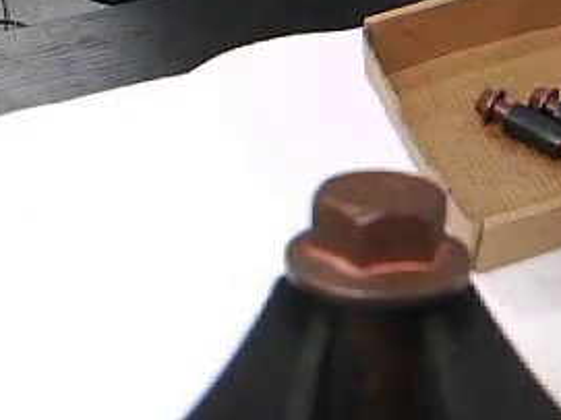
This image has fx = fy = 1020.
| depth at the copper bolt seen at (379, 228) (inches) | 4 |
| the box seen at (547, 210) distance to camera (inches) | 18 |
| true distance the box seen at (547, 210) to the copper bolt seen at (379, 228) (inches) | 15 |
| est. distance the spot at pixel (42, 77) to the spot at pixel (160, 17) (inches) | 3 |
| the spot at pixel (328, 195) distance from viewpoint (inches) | 4 |
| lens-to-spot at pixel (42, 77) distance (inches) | 23 |
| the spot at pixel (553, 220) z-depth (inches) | 19 |
